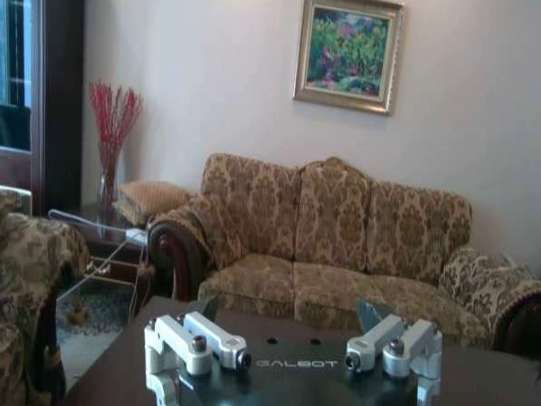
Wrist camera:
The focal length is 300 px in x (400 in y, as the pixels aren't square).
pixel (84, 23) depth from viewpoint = 8 ft
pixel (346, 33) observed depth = 8 ft
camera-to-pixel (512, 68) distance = 8 ft
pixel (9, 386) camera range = 3 ft
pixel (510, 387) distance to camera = 3 ft
